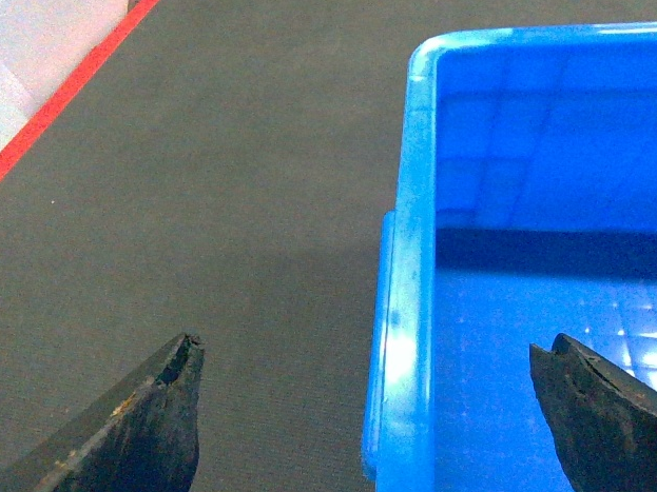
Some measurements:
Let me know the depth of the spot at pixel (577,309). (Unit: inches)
12

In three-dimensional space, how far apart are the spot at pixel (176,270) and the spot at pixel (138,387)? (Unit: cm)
32

